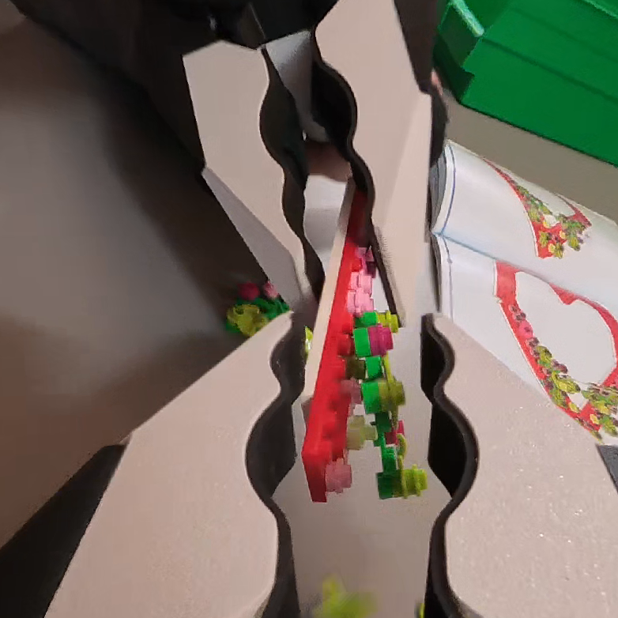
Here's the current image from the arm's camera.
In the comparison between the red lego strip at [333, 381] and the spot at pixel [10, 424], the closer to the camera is the red lego strip at [333, 381].
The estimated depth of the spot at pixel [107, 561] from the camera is 7.6 centimeters.
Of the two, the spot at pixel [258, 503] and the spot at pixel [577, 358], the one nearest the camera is the spot at pixel [258, 503].
